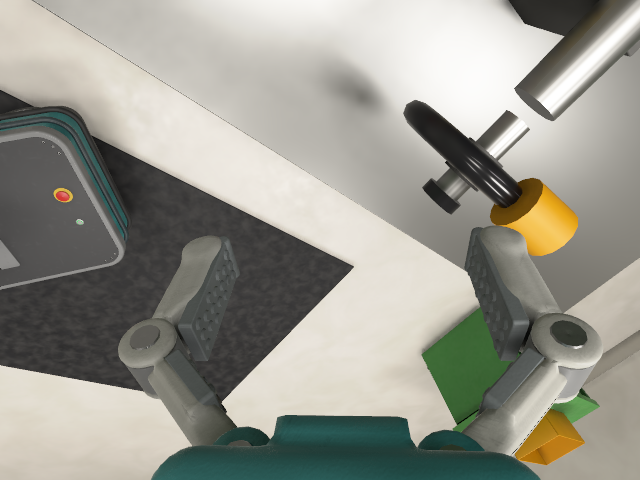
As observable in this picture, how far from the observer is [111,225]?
1.232 meters

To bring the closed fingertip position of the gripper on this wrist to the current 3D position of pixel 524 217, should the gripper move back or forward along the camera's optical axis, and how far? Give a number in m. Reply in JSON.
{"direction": "forward", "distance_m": 0.205}

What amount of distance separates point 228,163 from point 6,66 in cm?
69.8

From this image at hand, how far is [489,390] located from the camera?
2.92 inches

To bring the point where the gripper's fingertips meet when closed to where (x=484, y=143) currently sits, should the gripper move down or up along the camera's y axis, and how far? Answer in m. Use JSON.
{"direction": "up", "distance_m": 0.103}

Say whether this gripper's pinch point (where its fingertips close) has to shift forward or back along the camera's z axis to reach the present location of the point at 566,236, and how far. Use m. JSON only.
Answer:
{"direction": "forward", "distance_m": 0.211}

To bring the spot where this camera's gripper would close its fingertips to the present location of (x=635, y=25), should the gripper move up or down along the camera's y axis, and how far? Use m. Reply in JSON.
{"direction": "up", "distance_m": 0.189}

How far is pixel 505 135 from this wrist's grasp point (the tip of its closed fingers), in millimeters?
348

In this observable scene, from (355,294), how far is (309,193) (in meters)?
0.716

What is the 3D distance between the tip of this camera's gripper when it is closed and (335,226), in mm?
1682

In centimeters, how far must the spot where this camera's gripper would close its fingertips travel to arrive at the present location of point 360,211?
167.4

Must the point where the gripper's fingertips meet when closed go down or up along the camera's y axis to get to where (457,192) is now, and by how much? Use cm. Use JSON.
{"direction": "up", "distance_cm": 5.4}

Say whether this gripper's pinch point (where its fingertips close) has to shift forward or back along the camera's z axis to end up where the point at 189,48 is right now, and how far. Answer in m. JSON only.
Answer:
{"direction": "forward", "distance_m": 0.355}

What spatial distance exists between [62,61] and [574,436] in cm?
289.4

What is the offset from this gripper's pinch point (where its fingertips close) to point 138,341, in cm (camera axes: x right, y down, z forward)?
(-4.9, 2.0, -3.1)

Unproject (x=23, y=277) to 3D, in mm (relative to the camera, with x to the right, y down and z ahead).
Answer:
(-955, 121, 1268)

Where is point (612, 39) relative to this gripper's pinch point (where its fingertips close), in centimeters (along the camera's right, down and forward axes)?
(25.0, -18.0, 22.8)

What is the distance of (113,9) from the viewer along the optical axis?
43.4 cm

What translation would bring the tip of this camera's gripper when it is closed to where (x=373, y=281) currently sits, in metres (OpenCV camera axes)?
(0.276, 0.218, 1.971)

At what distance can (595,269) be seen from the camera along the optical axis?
969 millimetres
